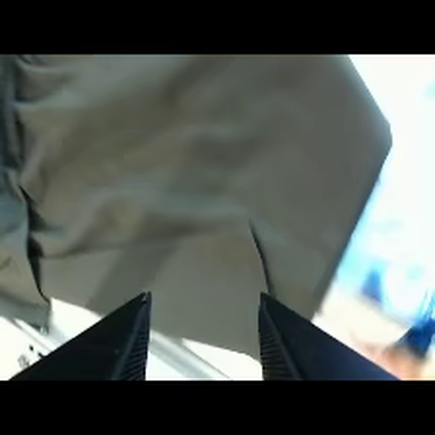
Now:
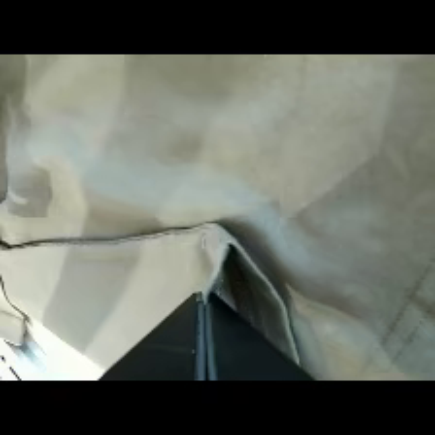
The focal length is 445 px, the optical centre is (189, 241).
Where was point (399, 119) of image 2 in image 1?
[310, 169]
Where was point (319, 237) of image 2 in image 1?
[279, 219]
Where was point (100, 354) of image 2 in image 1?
hidden
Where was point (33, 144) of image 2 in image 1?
[102, 184]
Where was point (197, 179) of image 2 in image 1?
[218, 198]
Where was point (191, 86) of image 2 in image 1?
[219, 154]
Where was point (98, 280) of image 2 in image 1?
[139, 265]
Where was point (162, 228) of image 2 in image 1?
[192, 226]
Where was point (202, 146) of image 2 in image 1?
[222, 182]
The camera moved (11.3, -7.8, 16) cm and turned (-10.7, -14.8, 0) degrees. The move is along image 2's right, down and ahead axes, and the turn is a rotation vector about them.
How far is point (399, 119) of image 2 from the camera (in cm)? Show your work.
In image 1: (310, 169)
Lens distortion: small
Corrected for the turn = (310, 169) rotated by (10.7, 14.8, 0) degrees = (457, 65)
Shift in x = 457 − 399 = 58 px
Pixels from centre = 457 − 189 = 268 px
Depth = (focal length × move right − pixels from centre × move ahead) / shift = (445 × 11.3 − 268 × 16) / 58 = (5028.5 − 4288) / 58 = 740.5 / 58 = 12.8 cm
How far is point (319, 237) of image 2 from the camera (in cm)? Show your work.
In image 1: (279, 219)
Lens distortion: small
Corrected for the turn = (279, 219) rotated by (10.7, 14.8, 0) degrees = (413, 127)
Shift in y = 127 − 237 = -110 px
Pixels from centre = 127 − 241 = -114 px
Depth = (focal length × move down − pixels from centre × move ahead) / shift = (445 × (-7.8) − (-114) × 16) / (-110) = (-3471 − (-1824)) / (-110) = -1647 / (-110) = 15.0 cm
